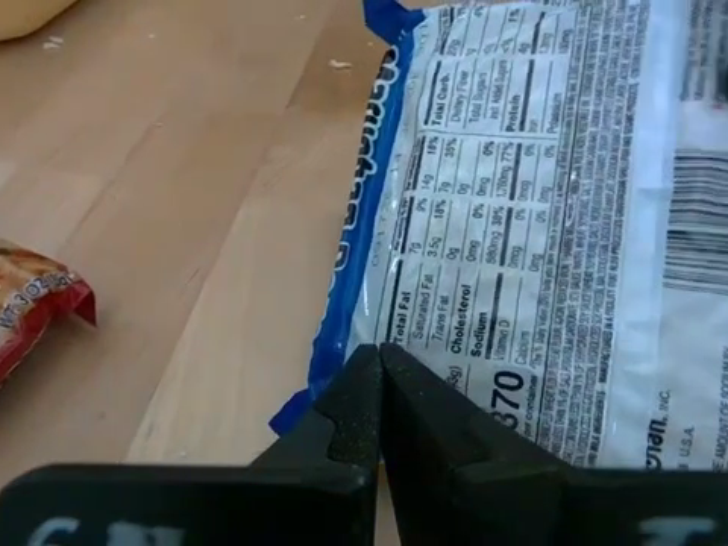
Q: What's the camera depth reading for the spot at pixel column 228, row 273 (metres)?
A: 0.129
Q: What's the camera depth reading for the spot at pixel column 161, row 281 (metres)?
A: 0.125
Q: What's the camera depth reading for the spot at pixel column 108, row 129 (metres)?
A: 0.156
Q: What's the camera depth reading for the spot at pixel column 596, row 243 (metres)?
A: 0.104
